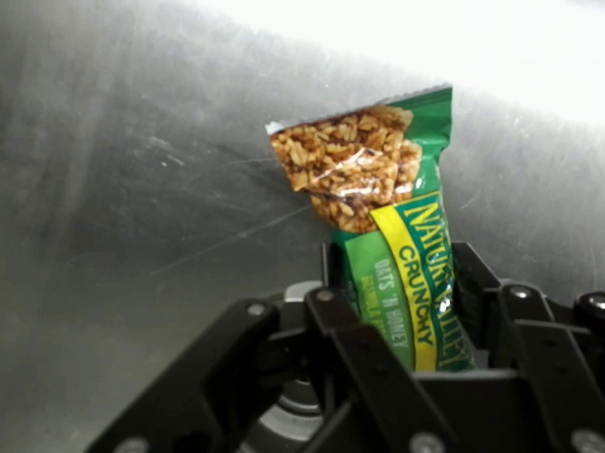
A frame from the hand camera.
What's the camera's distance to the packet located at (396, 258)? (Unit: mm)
about 150 millimetres
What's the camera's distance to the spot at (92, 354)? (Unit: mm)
about 218 millimetres
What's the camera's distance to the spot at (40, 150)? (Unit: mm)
about 196 millimetres
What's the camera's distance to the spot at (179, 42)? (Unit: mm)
about 191 millimetres
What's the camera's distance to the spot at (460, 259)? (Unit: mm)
about 151 millimetres
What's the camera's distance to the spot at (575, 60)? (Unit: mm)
about 196 millimetres
